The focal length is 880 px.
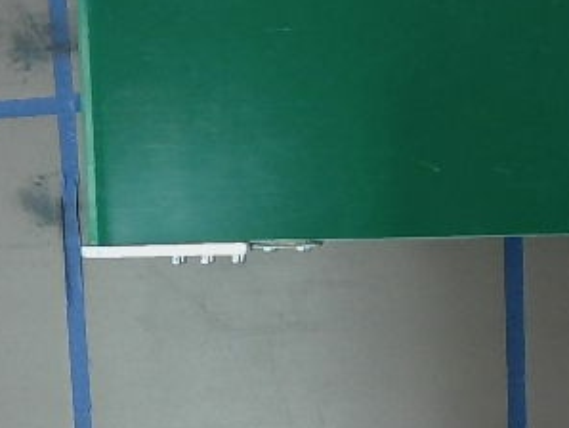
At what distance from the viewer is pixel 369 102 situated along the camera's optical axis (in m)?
0.406

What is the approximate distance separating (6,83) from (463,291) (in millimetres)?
275

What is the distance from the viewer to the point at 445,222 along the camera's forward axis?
403 millimetres

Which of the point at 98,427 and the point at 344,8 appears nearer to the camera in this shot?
the point at 344,8

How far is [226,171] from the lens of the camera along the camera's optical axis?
411mm

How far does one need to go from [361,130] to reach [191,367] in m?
0.172

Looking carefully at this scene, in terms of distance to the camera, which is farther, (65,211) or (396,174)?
(65,211)

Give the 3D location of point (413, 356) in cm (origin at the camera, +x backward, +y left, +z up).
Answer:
(-47.8, -7.0, -7.7)

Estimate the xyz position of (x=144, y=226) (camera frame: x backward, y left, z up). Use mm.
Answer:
(-415, 66, -6)

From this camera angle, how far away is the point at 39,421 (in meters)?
0.498

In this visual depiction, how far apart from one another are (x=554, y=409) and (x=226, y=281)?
0.622ft

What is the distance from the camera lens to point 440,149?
15.89 inches

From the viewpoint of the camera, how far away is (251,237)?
410 millimetres

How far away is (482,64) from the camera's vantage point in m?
0.402

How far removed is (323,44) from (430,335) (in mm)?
171

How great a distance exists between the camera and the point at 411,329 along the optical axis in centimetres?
47.8

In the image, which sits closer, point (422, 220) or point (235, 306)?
point (422, 220)

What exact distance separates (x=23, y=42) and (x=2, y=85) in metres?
0.026

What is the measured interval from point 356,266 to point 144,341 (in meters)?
0.125

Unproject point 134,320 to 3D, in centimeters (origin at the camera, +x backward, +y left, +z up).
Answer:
(-49.0, 8.4, -5.9)

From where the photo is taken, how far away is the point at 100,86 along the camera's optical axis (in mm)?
415
